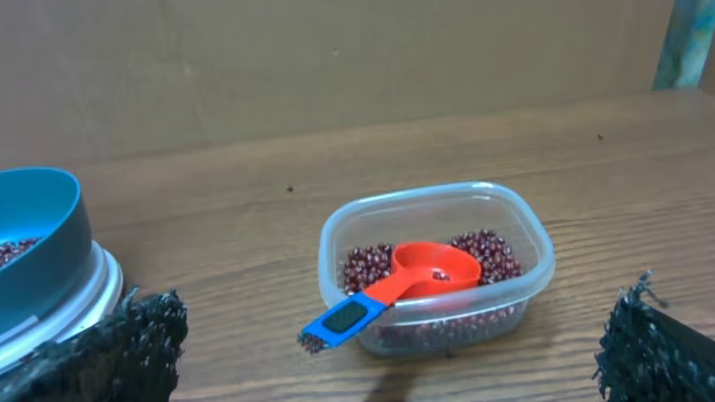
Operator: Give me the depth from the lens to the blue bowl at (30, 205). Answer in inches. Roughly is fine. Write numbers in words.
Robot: fifteen inches
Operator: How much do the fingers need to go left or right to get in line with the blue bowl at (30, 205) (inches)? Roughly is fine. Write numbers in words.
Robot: left by thirteen inches
